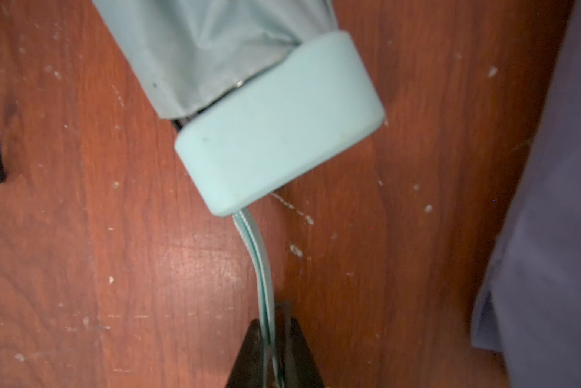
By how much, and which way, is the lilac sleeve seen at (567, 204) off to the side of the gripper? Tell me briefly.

Should be 6.8 cm right.

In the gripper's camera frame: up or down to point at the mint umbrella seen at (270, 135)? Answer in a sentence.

It's up.

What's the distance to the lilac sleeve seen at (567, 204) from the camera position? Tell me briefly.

5.9 cm.

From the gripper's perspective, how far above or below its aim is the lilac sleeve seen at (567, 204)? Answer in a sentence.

Offset is 5.9 cm up.

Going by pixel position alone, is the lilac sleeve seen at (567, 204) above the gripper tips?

Yes.

